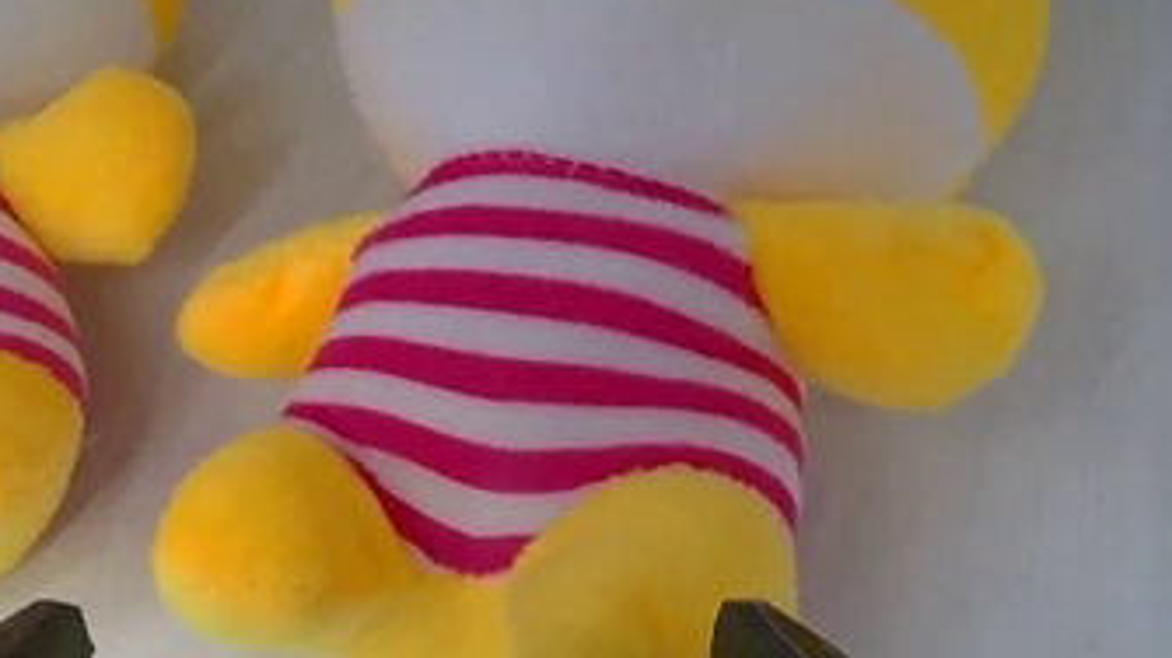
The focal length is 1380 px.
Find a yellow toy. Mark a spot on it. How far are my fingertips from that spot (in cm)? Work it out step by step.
Where the fingertips would meet: at (399, 632), depth ~ 14.9 cm
Yellow toy: at (694, 29), depth ~ 20.1 cm
Ahead = object depth - fingertip depth = 20.1 - 14.9 = 5.2 cm
Right of the fingertips ~ 4.2 cm
Down from the fingertips ~ -8.1 cm
Distance = sqrt(ahead**2 + right**2 + down**2) = sqrt(5.2**2 + 4.2**2 + (-8.1)**2) = 10.5 cm
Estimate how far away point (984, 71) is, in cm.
20.5
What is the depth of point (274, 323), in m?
0.242
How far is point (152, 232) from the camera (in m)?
0.258
